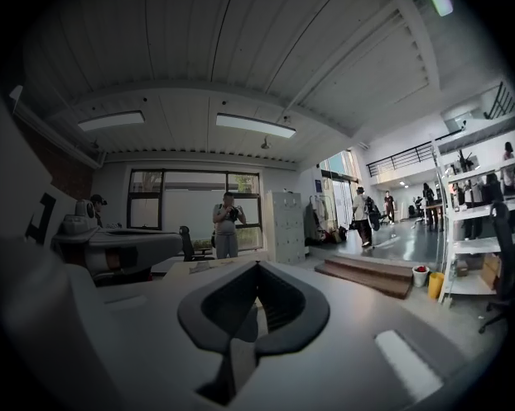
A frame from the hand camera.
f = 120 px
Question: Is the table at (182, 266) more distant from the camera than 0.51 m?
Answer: Yes

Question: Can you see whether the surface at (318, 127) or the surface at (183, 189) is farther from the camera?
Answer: Looking at the surface at (318, 127) and the surface at (183, 189), the one further back is the surface at (183, 189).

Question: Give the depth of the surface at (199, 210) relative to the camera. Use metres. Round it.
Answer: The camera sees the surface at (199, 210) at a depth of 2.9 m.

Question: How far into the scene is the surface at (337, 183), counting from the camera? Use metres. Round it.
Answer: The surface at (337, 183) sits 4.8 m from the camera.

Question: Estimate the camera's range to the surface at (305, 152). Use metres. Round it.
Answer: The distance from the camera to the surface at (305, 152) is 2.9 m.

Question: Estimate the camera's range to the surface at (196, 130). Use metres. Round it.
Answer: The surface at (196, 130) appears at a camera distance of 1.9 m.

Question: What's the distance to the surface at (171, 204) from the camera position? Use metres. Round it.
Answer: The scene depth at the surface at (171, 204) is 2.7 m.

